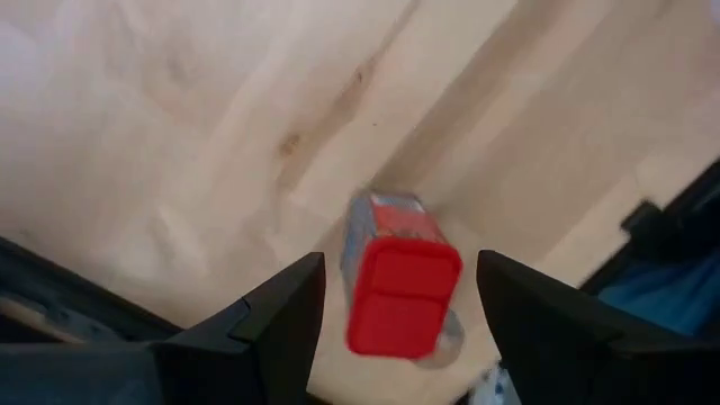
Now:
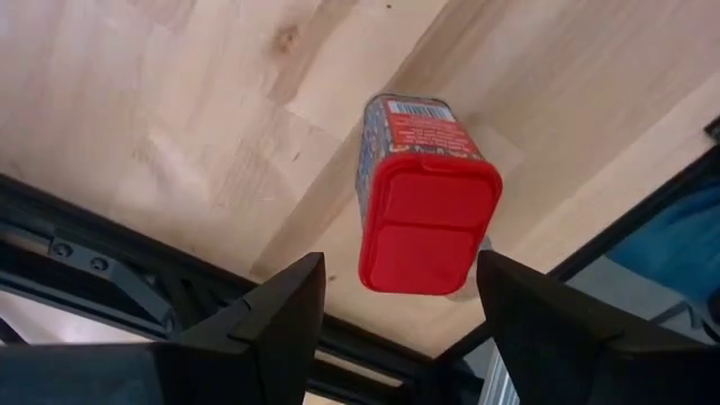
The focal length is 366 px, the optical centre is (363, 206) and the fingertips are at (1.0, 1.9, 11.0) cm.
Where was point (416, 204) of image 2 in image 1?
[395, 277]
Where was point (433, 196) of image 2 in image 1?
[409, 270]
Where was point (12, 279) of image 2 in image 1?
out of view
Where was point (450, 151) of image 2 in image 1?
[421, 235]
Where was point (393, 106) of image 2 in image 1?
[376, 199]
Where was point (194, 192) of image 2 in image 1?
[192, 265]
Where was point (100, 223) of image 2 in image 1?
[99, 292]
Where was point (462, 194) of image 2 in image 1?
[431, 269]
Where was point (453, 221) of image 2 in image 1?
[425, 292]
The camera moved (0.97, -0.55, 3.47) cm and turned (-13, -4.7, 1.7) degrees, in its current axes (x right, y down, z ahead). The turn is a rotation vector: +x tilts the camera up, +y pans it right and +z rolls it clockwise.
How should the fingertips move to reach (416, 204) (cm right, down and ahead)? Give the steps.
Same point in image 1: (395, 277)
Lens distortion: small
With the camera's turn undone = (395, 277) rotated by (13, 4.7, -1.7) degrees = (426, 192)
Shift in y = 192 - 204 = -12 px
Pixels from centre = 192 - 206 = -14 px
Depth = (focal length * move down - pixels from centre * move ahead) / shift = (366 * (-0.55) - (-14) * 3.47) / (-12) = (-201.3 - (-48.58)) / (-12) = -152.72 / (-12) = 12.7 cm
Right of the camera = (x - centre x) * depth / focal length = (416 - 363) * 12.7 / 366 = 1.8 cm
Down from the camera = (y - centre y) * depth / focal length = (204 - 206) * 12.7 / 366 = -0.1 cm
Offset = (right, down, depth) - fingertips = (1.8, -0.1, 12.7) - (1.0, 1.9, 11.0) = (0.8, -2.0, 1.7) cm
Between the fingers? no
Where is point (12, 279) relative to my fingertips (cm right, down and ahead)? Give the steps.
Same point in image 1: out of view, so can't triangulate
Estimated depth ≈ 22.7 cm
Right of the camera ≈ -22.0 cm
Down from the camera ≈ 4.6 cm
Offset = (right, down, depth) - fingertips = (-22.0, 4.6, 22.7) - (1.0, 1.9, 11.0) = (-23.0, 2.7, 11.7) cm
Between the fingers? no
